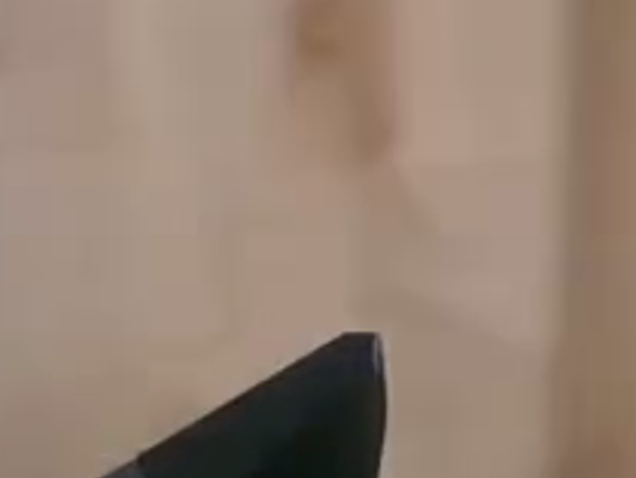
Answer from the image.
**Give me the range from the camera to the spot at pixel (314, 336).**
24.4cm

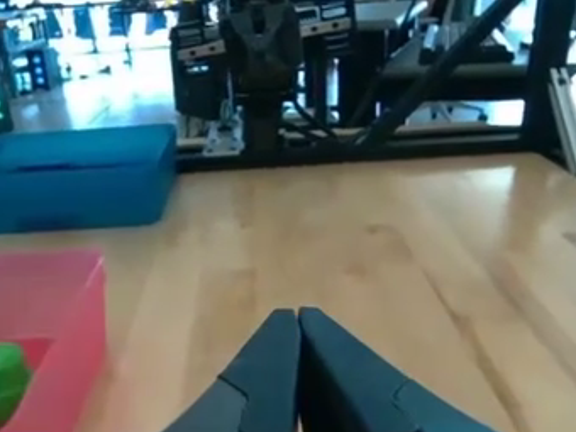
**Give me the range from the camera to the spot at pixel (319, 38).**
54.9cm

